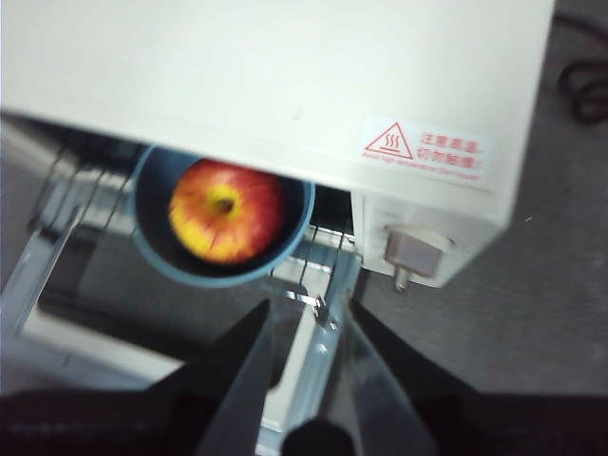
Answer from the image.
Compared with the jaws, the red warning label at column 423, row 149 is off to the right.
For the fingertips to be even with the red warning label at column 423, row 149, the arm must advance three inches.
